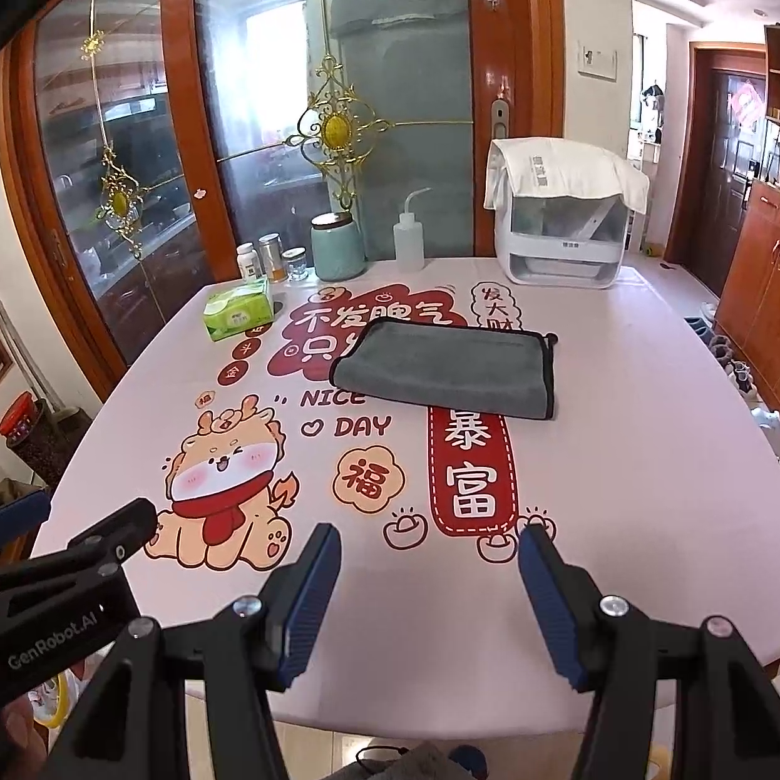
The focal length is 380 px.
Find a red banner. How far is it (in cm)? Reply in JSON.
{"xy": [471, 462], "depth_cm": 43.5}
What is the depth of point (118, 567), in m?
0.078
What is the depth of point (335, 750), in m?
0.743
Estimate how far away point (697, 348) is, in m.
0.577
